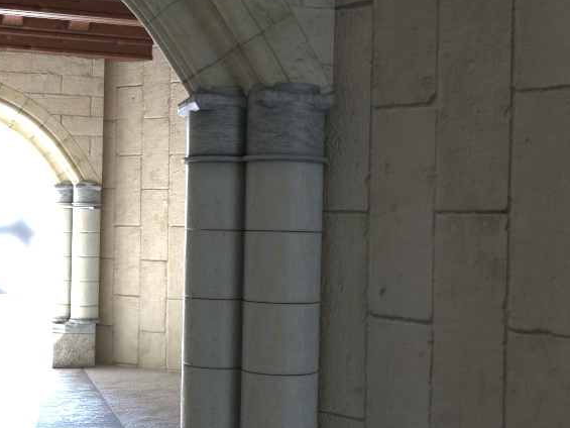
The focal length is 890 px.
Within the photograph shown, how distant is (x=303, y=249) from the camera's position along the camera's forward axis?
2895 mm

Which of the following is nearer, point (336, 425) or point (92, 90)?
point (336, 425)

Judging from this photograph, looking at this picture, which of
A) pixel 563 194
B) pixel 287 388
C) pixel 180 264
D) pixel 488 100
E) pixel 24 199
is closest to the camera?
pixel 563 194

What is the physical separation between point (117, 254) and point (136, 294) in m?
0.44

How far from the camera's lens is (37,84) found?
828 centimetres

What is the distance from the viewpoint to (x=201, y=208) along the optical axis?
9.84ft

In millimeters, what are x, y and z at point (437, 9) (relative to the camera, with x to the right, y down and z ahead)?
(463, -622, 2790)

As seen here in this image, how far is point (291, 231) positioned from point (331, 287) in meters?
0.23

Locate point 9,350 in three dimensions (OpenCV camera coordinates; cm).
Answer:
(-296, 147, 939)

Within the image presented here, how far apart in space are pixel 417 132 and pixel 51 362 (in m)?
6.24

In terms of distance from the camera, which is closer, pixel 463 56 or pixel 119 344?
pixel 463 56

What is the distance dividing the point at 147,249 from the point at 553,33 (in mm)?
6320

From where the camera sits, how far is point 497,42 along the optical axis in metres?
2.65

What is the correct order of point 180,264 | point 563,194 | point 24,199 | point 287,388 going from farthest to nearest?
point 24,199, point 180,264, point 287,388, point 563,194

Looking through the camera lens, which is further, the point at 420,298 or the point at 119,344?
the point at 119,344

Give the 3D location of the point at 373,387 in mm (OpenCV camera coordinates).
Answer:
(287, 560, 2891)

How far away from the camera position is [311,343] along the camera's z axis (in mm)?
2915

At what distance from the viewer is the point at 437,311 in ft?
9.00

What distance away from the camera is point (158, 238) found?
8404 millimetres

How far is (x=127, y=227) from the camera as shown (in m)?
8.57

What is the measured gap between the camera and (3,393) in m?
6.87

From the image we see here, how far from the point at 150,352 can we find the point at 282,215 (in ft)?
19.1

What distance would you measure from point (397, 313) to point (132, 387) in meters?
4.93
